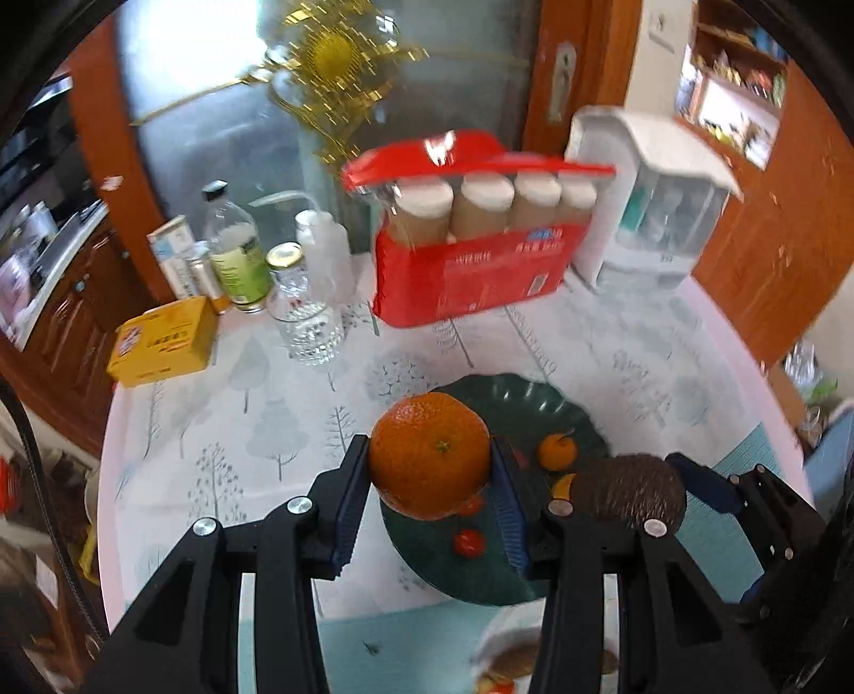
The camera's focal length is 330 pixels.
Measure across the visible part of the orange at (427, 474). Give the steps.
True span ~ 4.5 cm
Edge pixels: (425, 520), (433, 392)
Span in the image = sqrt((433 - 425)**2 + (520 - 392)**2) = 128 px
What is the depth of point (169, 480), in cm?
28.6
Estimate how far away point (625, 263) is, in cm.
40.9
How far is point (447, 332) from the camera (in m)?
0.427
